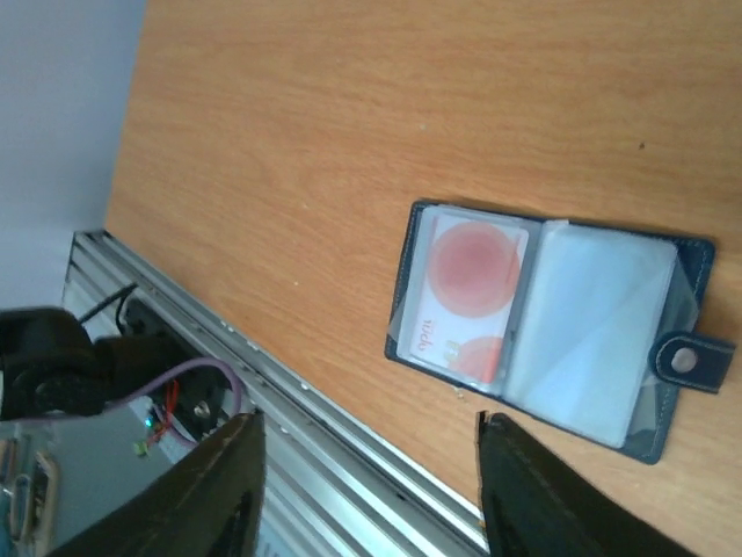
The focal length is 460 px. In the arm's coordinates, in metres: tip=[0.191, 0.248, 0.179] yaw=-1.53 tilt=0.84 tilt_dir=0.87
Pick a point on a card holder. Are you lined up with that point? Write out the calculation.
Card holder: pixel (562, 319)
Where the gripper would land if lowered straight down: (580, 366)
Offset right in the picture ~ -0.007 m
Offset up in the picture ~ 0.022 m
Picture right, in the arm's axes = (cos(yaw), sin(yaw)) = (cos(-1.53), sin(-1.53)) = (0.041, -0.999)
Picture up, in the arm's axes = (-sin(yaw), cos(yaw)) = (0.999, 0.041)
Move = offset right * picture right + offset up * picture up = -0.007 * (0.041, -0.999) + 0.022 * (0.999, 0.041) = (0.022, 0.008) m
New position = tip + move = (0.191, 0.248) + (0.022, 0.008) = (0.213, 0.256) m
Distance to move = sqrt(0.022**2 + 0.008**2) = 0.023 m
Lined up (within 0.02 m)? 0.023 >= 0.02, so no
